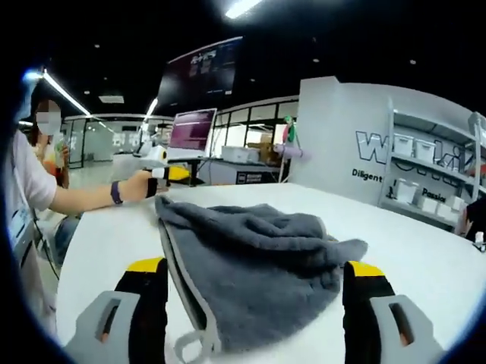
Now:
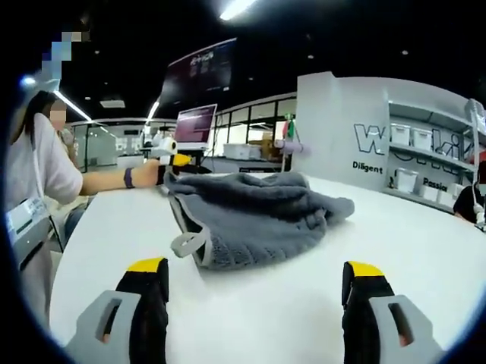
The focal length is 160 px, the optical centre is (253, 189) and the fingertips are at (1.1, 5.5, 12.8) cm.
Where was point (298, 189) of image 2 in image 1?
[314, 241]
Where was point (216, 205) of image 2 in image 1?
[213, 252]
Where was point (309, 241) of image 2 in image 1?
[323, 305]
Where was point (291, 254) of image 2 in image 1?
[303, 323]
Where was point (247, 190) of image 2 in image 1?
[254, 241]
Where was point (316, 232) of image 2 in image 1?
[330, 293]
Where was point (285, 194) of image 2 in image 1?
[298, 246]
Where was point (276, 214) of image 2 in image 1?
[286, 265]
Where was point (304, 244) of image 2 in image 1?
[318, 310]
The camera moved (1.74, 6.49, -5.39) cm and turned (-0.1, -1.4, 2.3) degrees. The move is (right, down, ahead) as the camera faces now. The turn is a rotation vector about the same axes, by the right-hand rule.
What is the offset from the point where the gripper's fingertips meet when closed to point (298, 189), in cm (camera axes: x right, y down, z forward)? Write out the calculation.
Match in image 1: (314, 241)
Lens distortion: too large to triangulate
Depth ≈ 24.0 cm
Right of the camera ≈ 6.9 cm
Down from the camera ≈ -0.1 cm
From the fingertips = (right, down, depth) − fingertips = (6.9, -0.1, 24.0) − (1.1, 5.5, 12.8) = (5.8, -5.6, 11.2) cm
Between the fingers? no
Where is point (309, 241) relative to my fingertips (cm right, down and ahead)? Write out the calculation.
Match in image 1: (323, 305)
Lens distortion: too large to triangulate
Depth ≈ 18.5 cm
Right of the camera ≈ 7.1 cm
Down from the camera ≈ 6.5 cm
From the fingertips = (right, down, depth) − fingertips = (7.1, 6.5, 18.5) − (1.1, 5.5, 12.8) = (6.0, 1.0, 5.7) cm
Between the fingers? no
